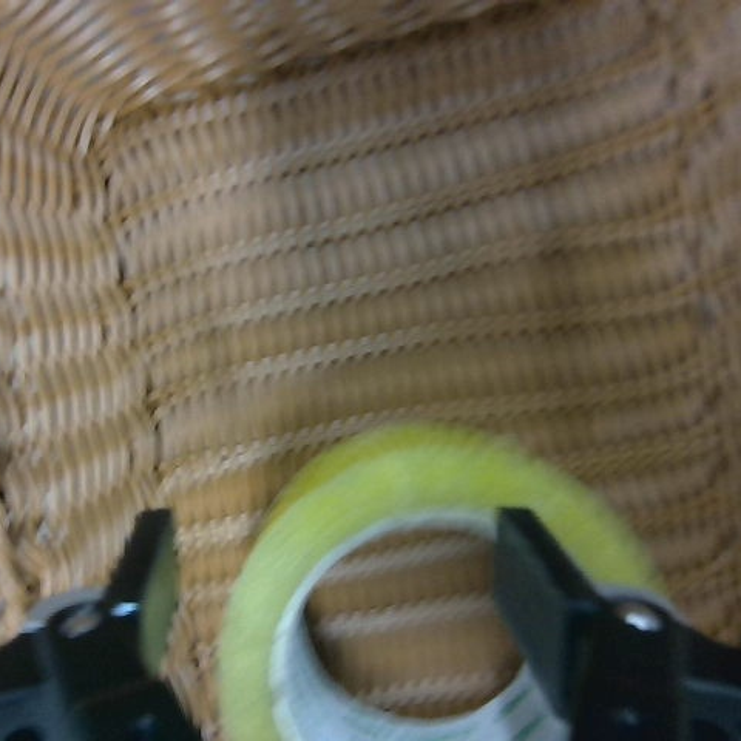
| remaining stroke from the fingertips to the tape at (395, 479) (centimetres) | 1 |
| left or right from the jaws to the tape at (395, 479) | right |
